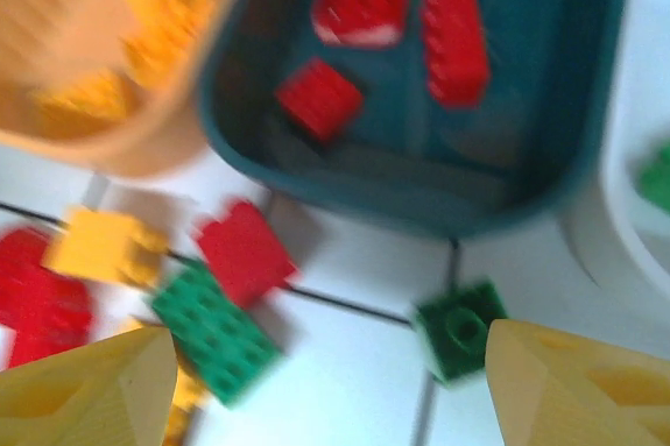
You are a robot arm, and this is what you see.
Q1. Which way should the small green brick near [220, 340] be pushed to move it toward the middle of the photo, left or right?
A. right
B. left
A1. A.

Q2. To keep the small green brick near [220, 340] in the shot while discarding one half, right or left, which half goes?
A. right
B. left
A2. A.

